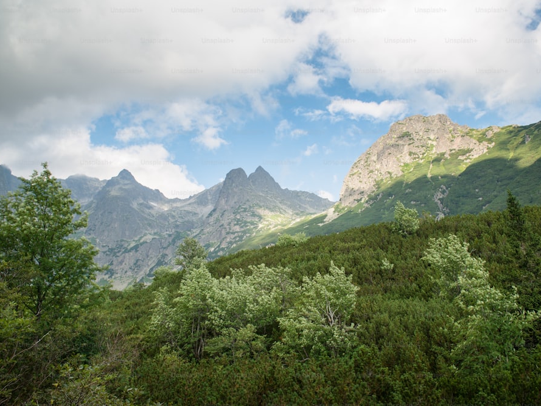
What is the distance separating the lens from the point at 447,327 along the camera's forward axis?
1137 cm

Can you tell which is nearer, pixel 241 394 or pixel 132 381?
pixel 241 394

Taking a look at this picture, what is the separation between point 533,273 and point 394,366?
9230mm

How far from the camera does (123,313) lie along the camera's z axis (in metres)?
26.8

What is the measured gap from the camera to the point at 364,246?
3162cm

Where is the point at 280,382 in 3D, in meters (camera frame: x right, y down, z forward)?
(0.34, 5.87, 8.56)

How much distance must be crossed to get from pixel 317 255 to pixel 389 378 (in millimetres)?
24205

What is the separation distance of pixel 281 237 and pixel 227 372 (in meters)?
38.1

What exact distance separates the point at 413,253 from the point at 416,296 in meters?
8.78

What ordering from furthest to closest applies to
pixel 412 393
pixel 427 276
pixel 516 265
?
1. pixel 427 276
2. pixel 516 265
3. pixel 412 393

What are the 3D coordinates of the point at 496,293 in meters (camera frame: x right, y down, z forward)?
(8.44, 3.37, 9.51)

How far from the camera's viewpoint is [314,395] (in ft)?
23.8

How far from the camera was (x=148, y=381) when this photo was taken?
10158 millimetres

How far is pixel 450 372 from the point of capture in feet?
26.3

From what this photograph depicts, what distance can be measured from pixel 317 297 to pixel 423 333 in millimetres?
5232

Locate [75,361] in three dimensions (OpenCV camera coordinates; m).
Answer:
(-6.23, 5.10, 8.66)

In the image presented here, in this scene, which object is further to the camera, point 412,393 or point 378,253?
point 378,253

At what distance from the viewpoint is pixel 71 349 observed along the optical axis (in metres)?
13.6

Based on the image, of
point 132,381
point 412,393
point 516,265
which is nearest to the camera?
point 412,393

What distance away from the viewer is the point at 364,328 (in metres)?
14.0

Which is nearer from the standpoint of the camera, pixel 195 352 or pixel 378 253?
pixel 195 352

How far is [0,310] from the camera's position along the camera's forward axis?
836 cm

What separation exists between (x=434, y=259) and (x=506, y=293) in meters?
3.36
